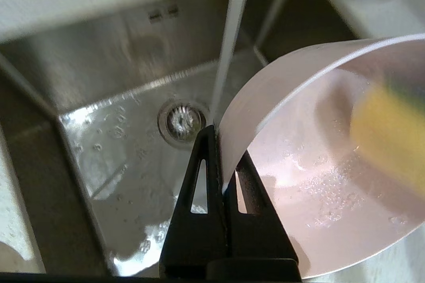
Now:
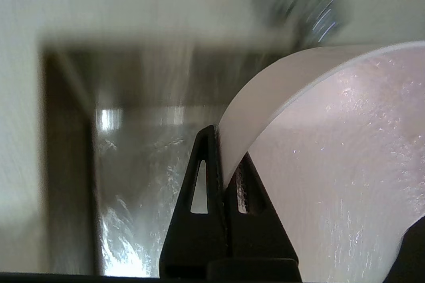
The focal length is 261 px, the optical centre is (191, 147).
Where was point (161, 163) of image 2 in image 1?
[126, 143]
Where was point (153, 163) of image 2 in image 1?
[120, 145]
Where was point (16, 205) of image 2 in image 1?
out of view
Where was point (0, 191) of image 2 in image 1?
out of view
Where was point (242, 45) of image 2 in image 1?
[137, 12]
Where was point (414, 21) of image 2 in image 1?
out of view
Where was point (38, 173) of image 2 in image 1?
out of view
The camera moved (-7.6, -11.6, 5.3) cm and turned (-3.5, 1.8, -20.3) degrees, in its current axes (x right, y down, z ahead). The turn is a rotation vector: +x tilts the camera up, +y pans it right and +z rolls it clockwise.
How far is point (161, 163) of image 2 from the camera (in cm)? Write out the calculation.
Same point in image 1: (126, 143)
Lens distortion: small
Without the rotation = (126, 143) rotated by (3.5, -1.8, 20.3) degrees = (125, 103)
Disparity in y = 103 - 163 = -60 px
Pixels from centre = 103 - 147 = -44 px
Depth = (focal length · move down - pixels from centre · move ahead) / disparity = (261 · (-11.6) - (-44) · 5.3) / (-60) = (-3027.6 - (-233.2)) / (-60) = -2794.4 / (-60) = 46.6 cm
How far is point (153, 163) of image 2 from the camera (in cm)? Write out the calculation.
Same point in image 1: (120, 145)
Lens distortion: small
Without the rotation = (120, 145) rotated by (3.5, -1.8, 20.3) degrees = (119, 103)
Disparity in y = 103 - 163 = -60 px
Pixels from centre = 103 - 147 = -44 px
Depth = (focal length · move down - pixels from centre · move ahead) / disparity = (261 · (-11.6) - (-44) · 5.3) / (-60) = (-3027.6 - (-233.2)) / (-60) = -2794.4 / (-60) = 46.6 cm
